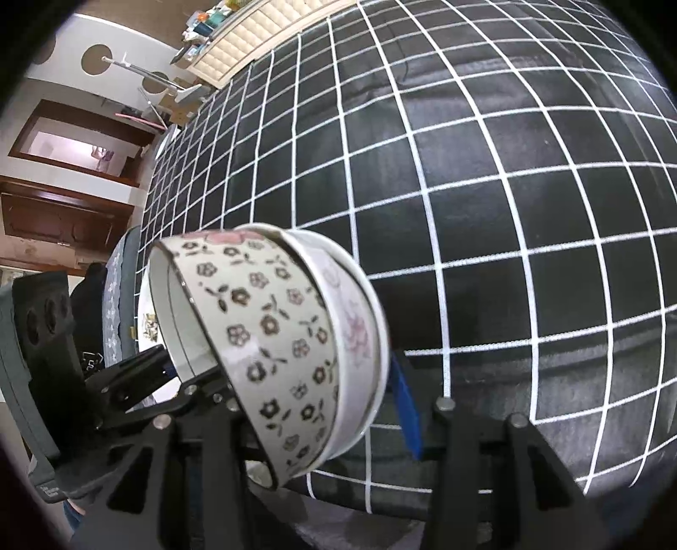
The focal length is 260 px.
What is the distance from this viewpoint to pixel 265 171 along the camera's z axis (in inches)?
8.78

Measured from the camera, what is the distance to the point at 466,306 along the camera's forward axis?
0.127 meters

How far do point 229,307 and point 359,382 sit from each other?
0.164 feet

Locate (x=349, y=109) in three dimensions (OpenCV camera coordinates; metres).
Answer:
(0.009, -0.149, 0.179)

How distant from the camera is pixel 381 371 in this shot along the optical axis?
9.7 centimetres

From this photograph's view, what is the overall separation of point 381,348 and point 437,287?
0.059m

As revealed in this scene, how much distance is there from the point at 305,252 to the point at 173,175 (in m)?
0.454

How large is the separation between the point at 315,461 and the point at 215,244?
0.275 feet

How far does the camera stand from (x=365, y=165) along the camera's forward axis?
0.548 ft

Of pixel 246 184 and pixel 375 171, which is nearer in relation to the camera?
pixel 375 171

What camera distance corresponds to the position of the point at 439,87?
0.140 m

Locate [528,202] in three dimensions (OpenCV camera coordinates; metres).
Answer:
(0.105, -0.048, 0.111)

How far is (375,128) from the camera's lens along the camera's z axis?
0.541 ft

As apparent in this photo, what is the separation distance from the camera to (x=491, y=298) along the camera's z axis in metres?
0.120

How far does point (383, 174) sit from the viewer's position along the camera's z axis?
0.159 metres

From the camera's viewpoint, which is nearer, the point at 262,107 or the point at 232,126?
the point at 262,107

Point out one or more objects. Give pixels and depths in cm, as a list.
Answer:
- inner floral bowl [271,338]: 6.5 cm

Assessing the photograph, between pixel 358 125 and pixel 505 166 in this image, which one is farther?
pixel 358 125
